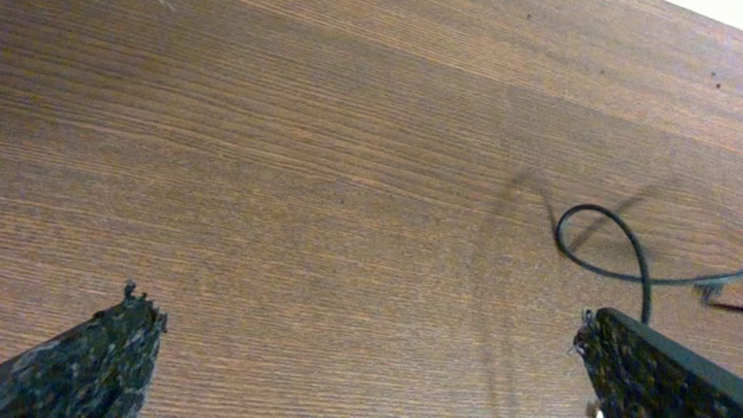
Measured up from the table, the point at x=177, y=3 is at 0 mm.
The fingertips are 156 mm off the table.
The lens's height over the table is 253 mm.
